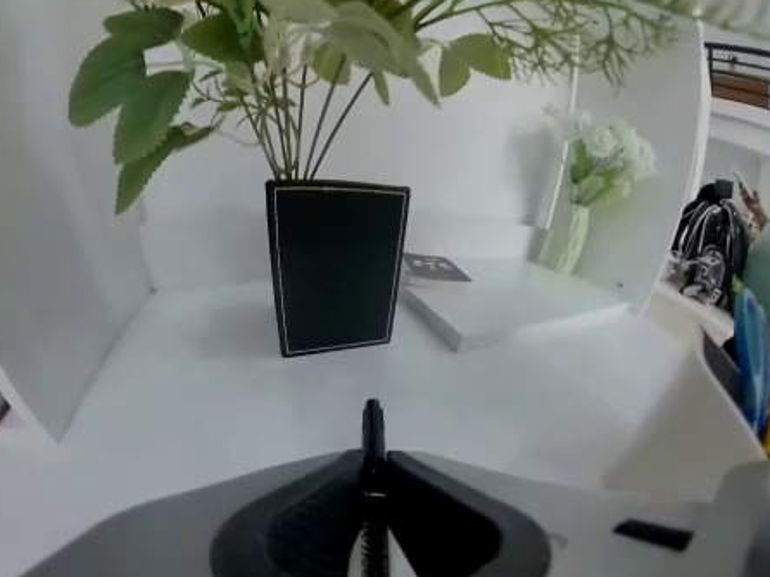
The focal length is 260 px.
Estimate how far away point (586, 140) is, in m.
0.263
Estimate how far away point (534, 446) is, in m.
0.136
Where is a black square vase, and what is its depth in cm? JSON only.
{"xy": [337, 235], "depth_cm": 15.3}
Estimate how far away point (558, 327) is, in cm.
25.5
